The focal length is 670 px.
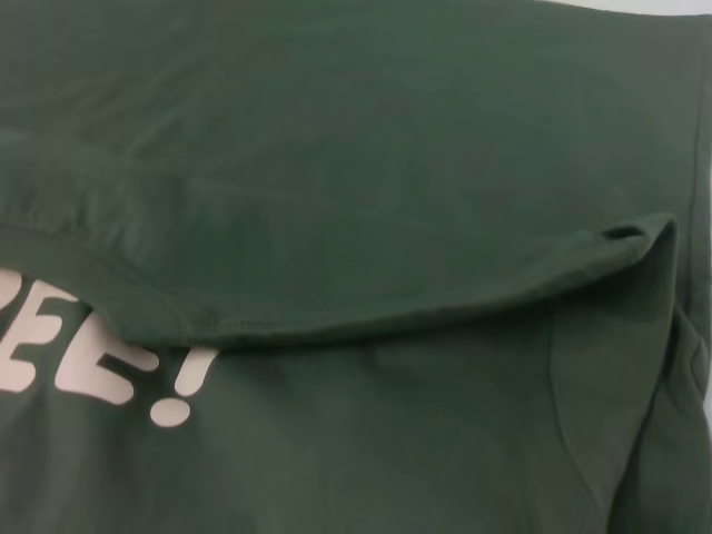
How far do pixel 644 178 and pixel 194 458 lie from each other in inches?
9.66

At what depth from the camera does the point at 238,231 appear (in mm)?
314

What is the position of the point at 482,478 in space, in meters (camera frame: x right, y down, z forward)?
(0.040, 0.070, 0.228)

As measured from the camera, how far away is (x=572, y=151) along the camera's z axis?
348 mm

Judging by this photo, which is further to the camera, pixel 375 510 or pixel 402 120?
pixel 402 120

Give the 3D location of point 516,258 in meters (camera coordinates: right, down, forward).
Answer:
(0.068, -0.005, 0.297)

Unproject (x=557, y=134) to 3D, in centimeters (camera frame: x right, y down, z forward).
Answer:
(10.3, -7.2, 35.8)

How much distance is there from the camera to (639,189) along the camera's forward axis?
327 mm

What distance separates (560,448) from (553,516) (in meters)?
0.03

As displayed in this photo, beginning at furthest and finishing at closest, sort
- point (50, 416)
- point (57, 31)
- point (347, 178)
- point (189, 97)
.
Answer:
point (57, 31), point (189, 97), point (347, 178), point (50, 416)

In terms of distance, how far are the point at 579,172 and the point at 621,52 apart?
123 mm

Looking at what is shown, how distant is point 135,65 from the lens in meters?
0.42

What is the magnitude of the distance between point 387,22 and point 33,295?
28.0 cm

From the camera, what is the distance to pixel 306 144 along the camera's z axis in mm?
359

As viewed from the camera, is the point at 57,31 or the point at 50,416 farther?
the point at 57,31

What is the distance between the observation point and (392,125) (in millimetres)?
369

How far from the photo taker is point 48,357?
0.27m

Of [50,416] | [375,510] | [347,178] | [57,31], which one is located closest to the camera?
[375,510]

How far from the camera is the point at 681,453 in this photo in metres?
0.24

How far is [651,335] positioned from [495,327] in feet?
0.19

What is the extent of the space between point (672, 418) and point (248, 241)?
0.617ft

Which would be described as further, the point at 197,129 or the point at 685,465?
the point at 197,129

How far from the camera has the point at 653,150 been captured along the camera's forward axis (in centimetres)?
34.7
